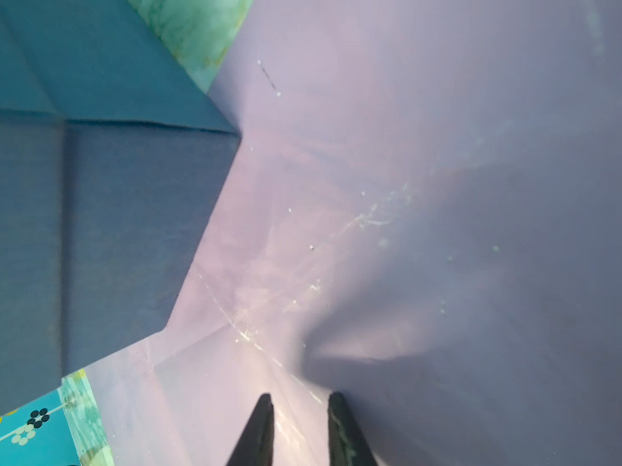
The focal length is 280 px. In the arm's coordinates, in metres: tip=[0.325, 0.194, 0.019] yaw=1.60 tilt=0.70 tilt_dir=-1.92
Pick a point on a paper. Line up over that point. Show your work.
Paper: at (421, 220)
Going straight down, the gripper lands at: (314, 392)
Gap right in the picture ≈ 0.032 m
Gap up in the picture ≈ 0.061 m
Picture right, in the arm's axes = (cos(yaw), sin(yaw)) = (cos(1.60), sin(1.60)) = (-0.029, 1.000)
Picture up, in the arm's axes = (-sin(yaw), cos(yaw)) = (-1.000, -0.029)
Move = gap right × picture right + gap up × picture up = 0.032 × (-0.029, 1.000) + 0.061 × (-1.000, -0.029) = (-0.062, 0.030) m
Target = tip + move = (0.325, 0.194) + (-0.062, 0.030) = (0.263, 0.224) m
Distance to move = √((-0.062)² + 0.030²) = 0.069 m
Lined up to begin with (within 0.02 m)? 0.069 ≥ 0.02, so no
